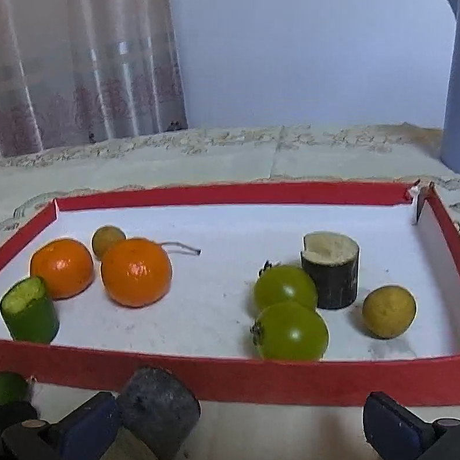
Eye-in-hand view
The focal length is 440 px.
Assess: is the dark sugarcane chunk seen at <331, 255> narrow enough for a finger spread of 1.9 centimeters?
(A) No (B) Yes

(A) No

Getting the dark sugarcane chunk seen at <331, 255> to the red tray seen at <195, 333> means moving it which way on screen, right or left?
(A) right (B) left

(B) left

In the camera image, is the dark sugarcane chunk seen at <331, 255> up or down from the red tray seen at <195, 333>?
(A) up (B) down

(A) up

